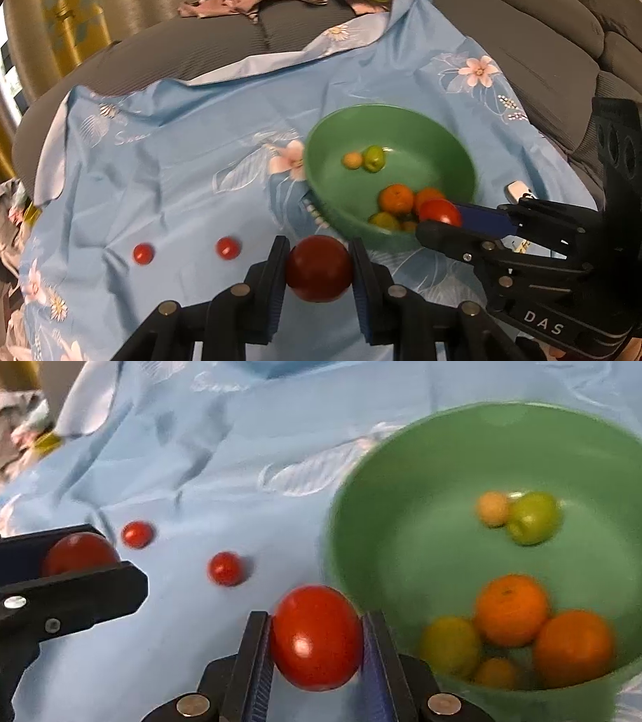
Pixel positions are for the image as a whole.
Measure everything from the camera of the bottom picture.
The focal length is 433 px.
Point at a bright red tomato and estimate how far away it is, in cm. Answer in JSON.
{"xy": [317, 636], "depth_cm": 10.6}
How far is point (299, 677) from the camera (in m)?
0.105
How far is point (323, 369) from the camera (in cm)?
57.6
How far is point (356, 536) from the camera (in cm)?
25.2
